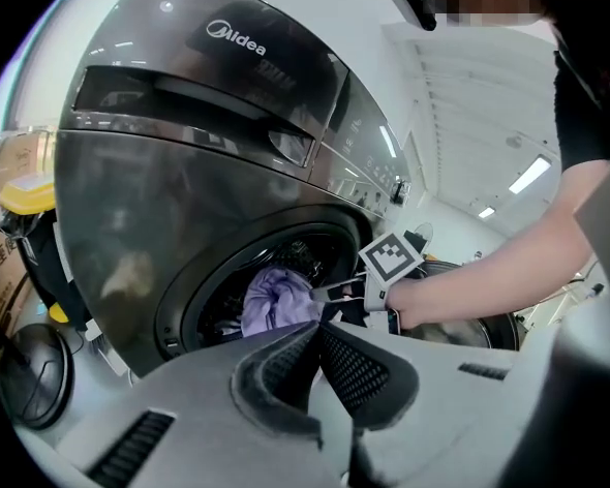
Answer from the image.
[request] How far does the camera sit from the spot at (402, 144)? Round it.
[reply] 1.64 metres
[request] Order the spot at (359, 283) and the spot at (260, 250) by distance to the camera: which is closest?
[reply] The spot at (260, 250)
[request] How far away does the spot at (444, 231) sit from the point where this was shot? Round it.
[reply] 3.96 metres
